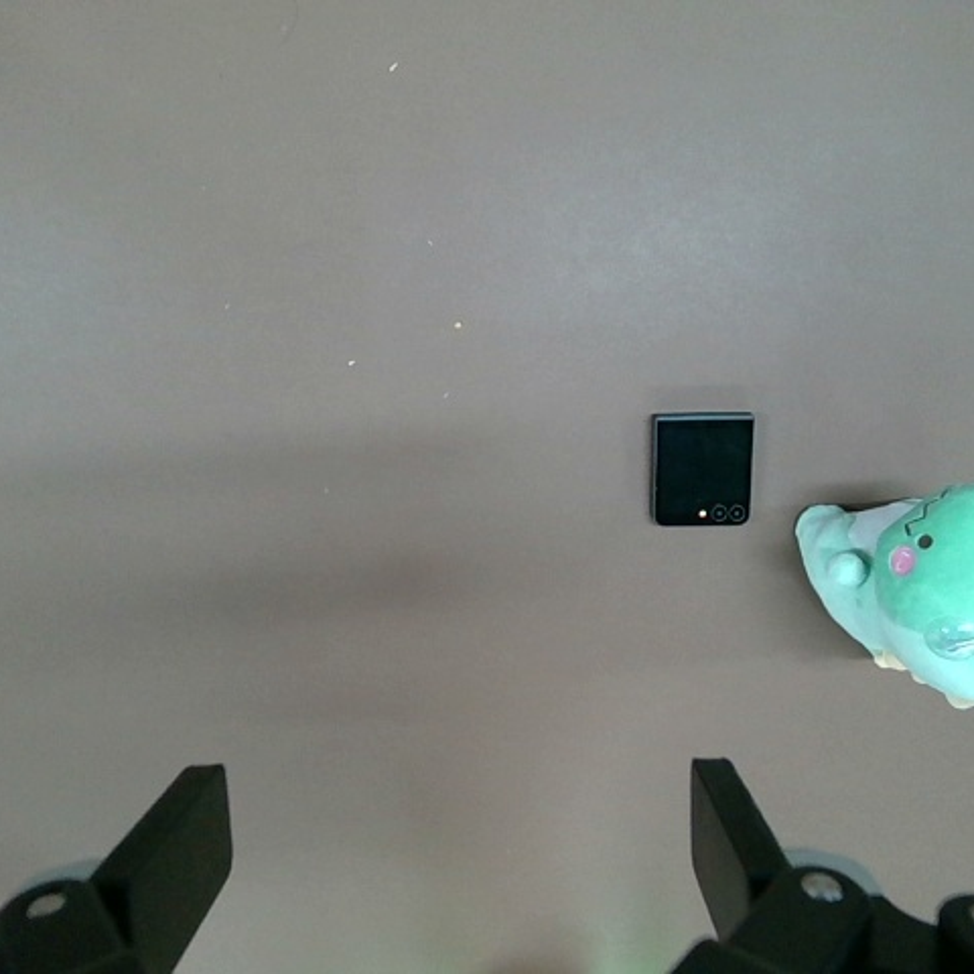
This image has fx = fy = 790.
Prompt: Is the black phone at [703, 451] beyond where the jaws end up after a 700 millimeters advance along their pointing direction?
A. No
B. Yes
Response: A.

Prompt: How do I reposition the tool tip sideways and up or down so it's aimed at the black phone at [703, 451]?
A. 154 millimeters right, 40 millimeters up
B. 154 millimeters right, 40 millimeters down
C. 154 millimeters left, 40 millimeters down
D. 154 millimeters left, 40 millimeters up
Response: A.

